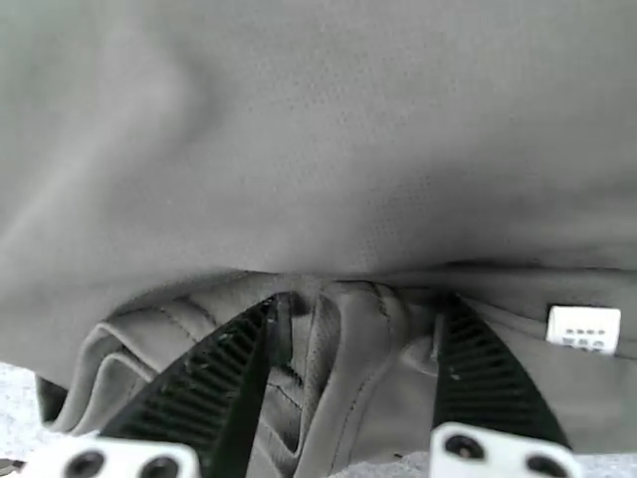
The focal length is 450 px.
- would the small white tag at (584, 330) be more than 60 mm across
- No.
